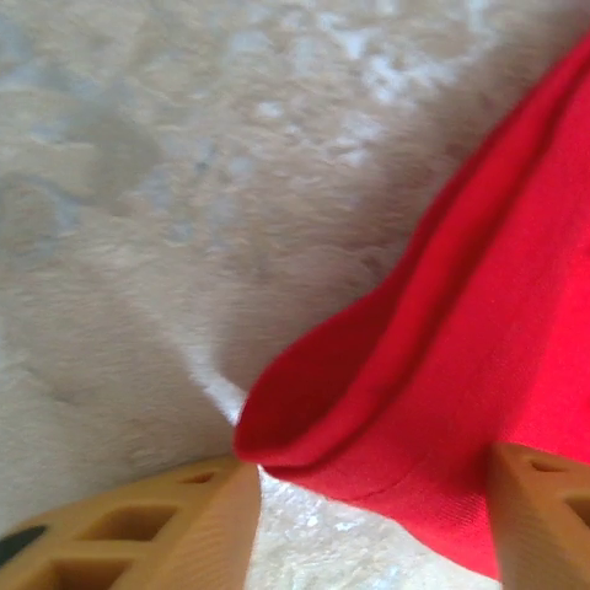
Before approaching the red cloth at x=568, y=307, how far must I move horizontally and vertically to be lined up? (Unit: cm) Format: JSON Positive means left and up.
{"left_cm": -4.0, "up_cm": 2.7}
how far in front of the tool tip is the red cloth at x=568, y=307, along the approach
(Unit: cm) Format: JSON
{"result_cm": 1.5}
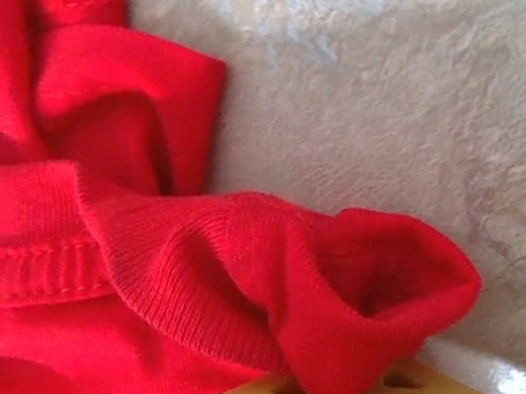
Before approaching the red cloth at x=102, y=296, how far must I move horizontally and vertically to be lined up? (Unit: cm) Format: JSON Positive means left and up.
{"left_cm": 4.3, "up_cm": 0.2}
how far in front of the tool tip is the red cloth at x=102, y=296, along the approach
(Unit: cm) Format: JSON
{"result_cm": 1.7}
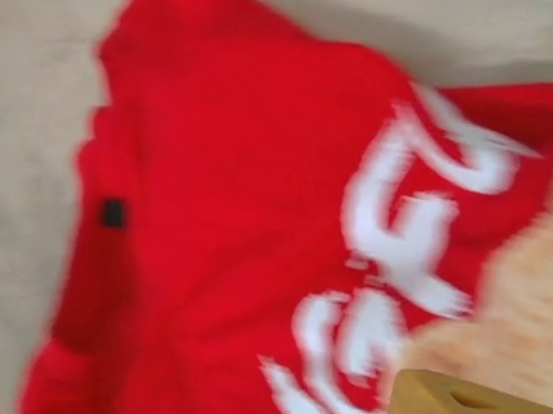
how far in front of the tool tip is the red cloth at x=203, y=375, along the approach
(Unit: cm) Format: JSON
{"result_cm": 13.2}
